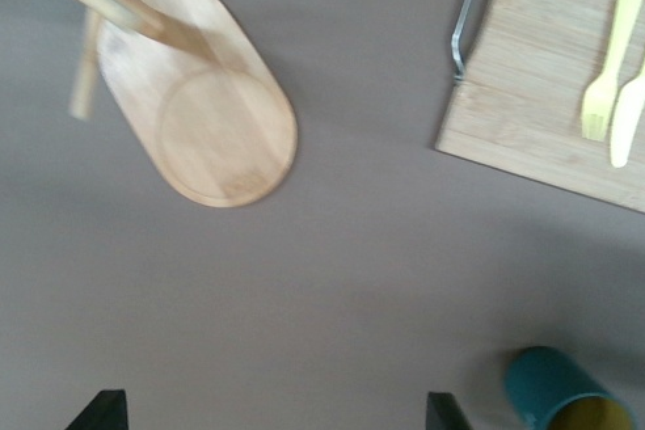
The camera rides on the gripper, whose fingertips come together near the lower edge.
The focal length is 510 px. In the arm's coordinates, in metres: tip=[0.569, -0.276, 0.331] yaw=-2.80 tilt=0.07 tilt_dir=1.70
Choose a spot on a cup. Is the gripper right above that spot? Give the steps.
Cup: at (580, 425)
Going straight down, the gripper lands at: (303, 236)
Offset right in the image ≈ 0.258 m
Offset up in the image ≈ -0.178 m
Image right, in the arm's axes = (cos(yaw), sin(yaw)) = (cos(-2.80), sin(-2.80)) = (-0.942, -0.335)
Image up, in the arm's axes = (-sin(yaw), cos(yaw)) = (0.335, -0.942)
Move = offset right · image right + offset up · image up = 0.258 · (-0.942, -0.335) + (-0.178) · (0.335, -0.942) = (-0.303, 0.081) m
Goal = tip + move = (0.569, -0.276) + (-0.303, 0.081) = (0.266, -0.195) m
Length of the move = √((-0.303)² + 0.081²) = 0.314 m
Lined up (within 0.02 m)? 0.314 ≥ 0.02, so no
